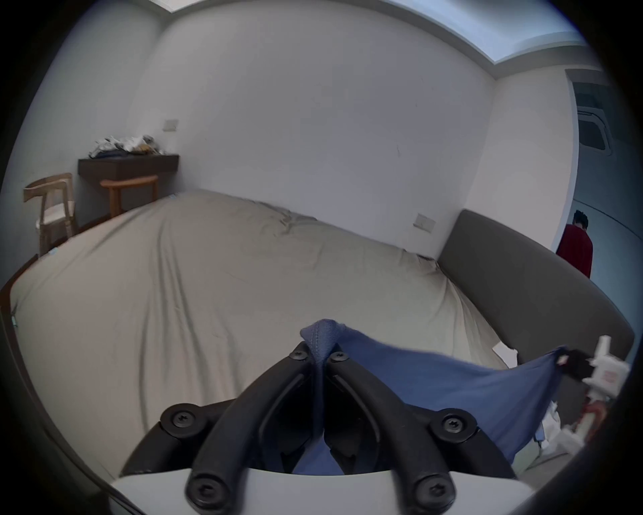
Estimate the distance from the camera to the surface at (377, 199). [cm]
Answer: Around 124.4 cm
distance from camera to the surface at (473, 196) in cm?
Answer: Around 111.6 cm
whether the surface at (214, 116) is farther from the viewer than the surface at (376, 309)
Answer: Yes
Straight-line distance, the surface at (377, 199) to the surface at (214, 116) in cm?
Answer: Around 136.2 cm
So how far away from us is the surface at (415, 166) in this picture in cm?
Answer: Around 112.2 cm
Estimate how far the surface at (415, 166) lies from the surface at (376, 309) in the physical scene. [cm]
Answer: Around 106.3 cm
